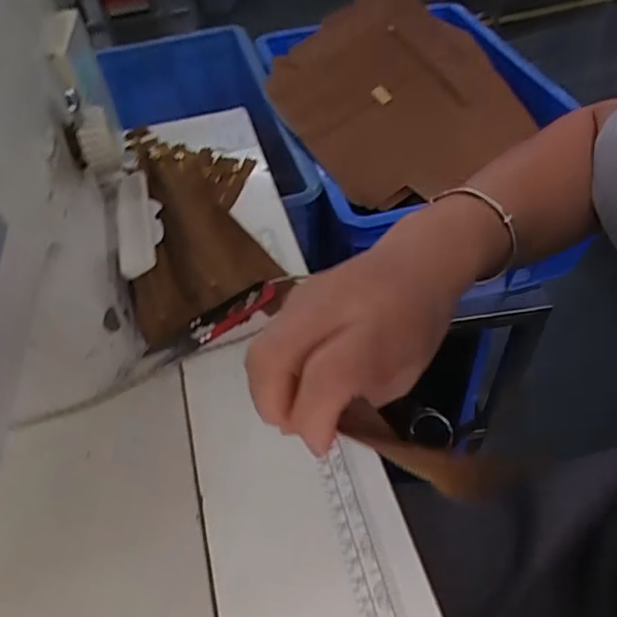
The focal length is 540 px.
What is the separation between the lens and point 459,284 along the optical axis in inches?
11.46

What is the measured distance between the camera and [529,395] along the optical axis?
918 millimetres

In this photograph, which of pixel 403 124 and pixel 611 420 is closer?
pixel 403 124

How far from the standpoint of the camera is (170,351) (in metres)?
0.395

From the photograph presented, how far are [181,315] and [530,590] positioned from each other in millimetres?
329

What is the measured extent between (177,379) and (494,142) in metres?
0.574

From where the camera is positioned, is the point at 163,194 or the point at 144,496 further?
the point at 163,194

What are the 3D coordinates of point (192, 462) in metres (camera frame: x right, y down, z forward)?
(-0.073, 0.098, 0.345)

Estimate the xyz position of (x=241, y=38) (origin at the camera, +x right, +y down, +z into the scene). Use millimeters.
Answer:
(-105, -426, 858)

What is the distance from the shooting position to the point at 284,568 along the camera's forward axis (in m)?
0.351

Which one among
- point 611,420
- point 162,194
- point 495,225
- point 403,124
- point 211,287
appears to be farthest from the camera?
point 611,420

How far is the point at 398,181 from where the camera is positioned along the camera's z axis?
772mm

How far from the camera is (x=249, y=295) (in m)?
0.415

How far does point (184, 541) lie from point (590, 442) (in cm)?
85.3

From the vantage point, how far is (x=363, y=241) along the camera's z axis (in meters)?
0.604

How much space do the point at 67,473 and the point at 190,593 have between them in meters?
0.113

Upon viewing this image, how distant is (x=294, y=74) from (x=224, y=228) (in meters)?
0.420

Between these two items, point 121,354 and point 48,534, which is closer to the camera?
point 48,534

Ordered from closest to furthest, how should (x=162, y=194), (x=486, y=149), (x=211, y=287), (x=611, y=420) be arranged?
1. (x=211, y=287)
2. (x=162, y=194)
3. (x=486, y=149)
4. (x=611, y=420)

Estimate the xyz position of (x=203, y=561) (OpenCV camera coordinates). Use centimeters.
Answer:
(-6.0, 14.3, 30.8)

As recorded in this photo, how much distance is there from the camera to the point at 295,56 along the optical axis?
28.91 inches

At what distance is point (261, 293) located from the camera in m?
0.415

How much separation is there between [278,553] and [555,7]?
2.645 meters
